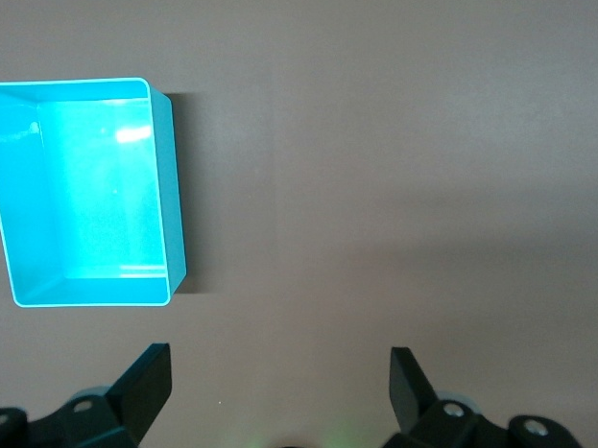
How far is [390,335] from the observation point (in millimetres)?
651

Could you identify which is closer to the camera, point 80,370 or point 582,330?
point 582,330

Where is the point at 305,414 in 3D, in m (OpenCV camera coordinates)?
(0.013, 0.357, 0.688)

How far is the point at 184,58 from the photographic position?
1.900 ft

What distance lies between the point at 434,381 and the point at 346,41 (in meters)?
0.597

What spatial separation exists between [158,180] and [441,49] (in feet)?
1.515

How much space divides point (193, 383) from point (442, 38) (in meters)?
0.720

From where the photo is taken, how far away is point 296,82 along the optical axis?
0.579 metres

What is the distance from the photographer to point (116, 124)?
0.604 meters

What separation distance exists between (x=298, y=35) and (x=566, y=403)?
0.790m

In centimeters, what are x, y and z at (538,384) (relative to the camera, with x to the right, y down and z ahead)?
(43.2, 29.0, 65.6)

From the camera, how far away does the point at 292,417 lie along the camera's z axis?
0.690 m

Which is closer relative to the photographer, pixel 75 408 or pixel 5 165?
pixel 75 408

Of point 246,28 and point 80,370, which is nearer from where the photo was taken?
point 246,28

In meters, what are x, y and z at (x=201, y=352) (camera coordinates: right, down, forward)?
(-0.178, 0.234, 0.673)

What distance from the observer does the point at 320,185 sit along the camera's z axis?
607 mm

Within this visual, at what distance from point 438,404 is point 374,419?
0.659m

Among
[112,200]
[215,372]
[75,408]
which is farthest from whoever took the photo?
[215,372]

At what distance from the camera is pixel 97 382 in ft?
2.274

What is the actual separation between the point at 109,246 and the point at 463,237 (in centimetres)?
60.0

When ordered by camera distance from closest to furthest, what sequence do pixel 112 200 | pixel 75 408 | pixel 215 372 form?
pixel 75 408
pixel 112 200
pixel 215 372

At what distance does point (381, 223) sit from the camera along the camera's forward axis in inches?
24.17

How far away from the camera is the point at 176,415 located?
701 mm
